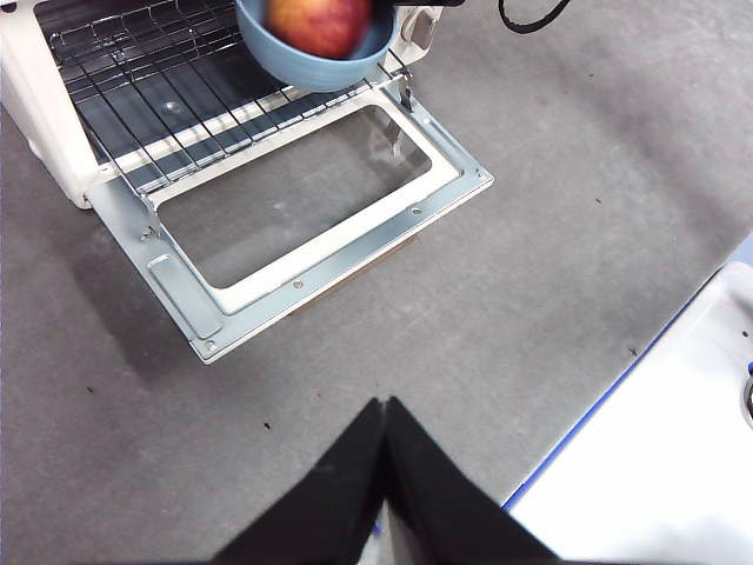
Prompt: What's the approach-axis offset to the apple at pixel x=325, y=28 from the fingertips? Report lengths in millimetres.
Response: 344 millimeters.

Prompt: Camera view: the blue bowl at pixel x=307, y=71 left or right of the gripper?
Response: Left.

Prompt: In the image from the wrist camera, what shift lines the gripper up on the apple at pixel x=325, y=28? Report lengths in millimetres.
Response: 47 millimeters to the left and 109 millimeters up.

